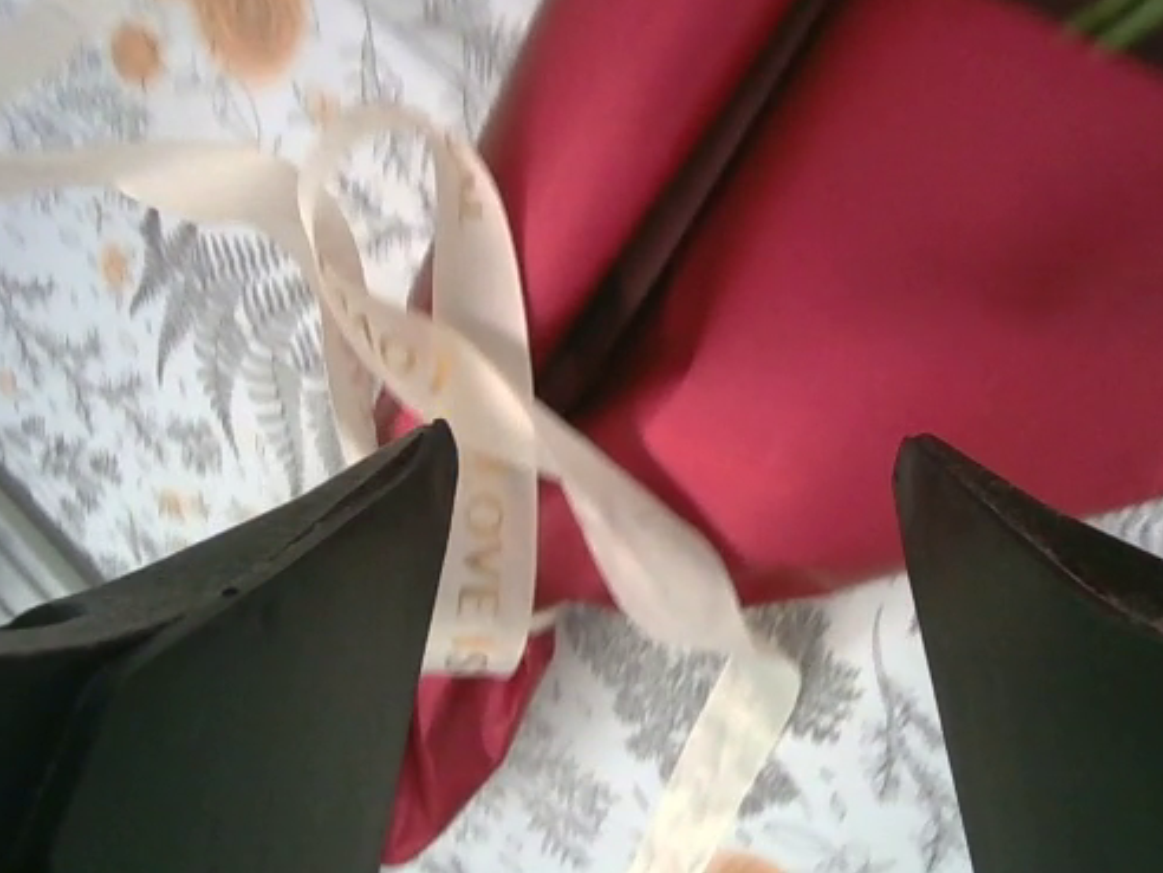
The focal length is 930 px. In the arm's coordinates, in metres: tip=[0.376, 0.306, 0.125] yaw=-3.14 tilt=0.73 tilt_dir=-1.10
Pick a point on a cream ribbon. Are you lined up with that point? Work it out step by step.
Cream ribbon: pixel (455, 367)
Where the gripper would land if it went straight down: (761, 375)
Offset right in the image ≈ -0.066 m
Offset up in the image ≈ -0.003 m
Image right, in the arm's axes = (cos(yaw), sin(yaw)) = (cos(-3.14), sin(-3.14)) = (-1.000, -0.002)
Image up, in the arm's axes = (-sin(yaw), cos(yaw)) = (0.002, -1.000)
Move = offset right × image right + offset up × image up = -0.066 × (-1.000, -0.002) + (-0.003) × (0.002, -1.000) = (0.066, 0.003) m
New position = tip + move = (0.376, 0.306) + (0.066, 0.003) = (0.442, 0.309) m
Length of the move = √(0.066² + 0.003²) = 0.066 m
Lined up (within 0.02 m)? 0.066 ≥ 0.02, so no
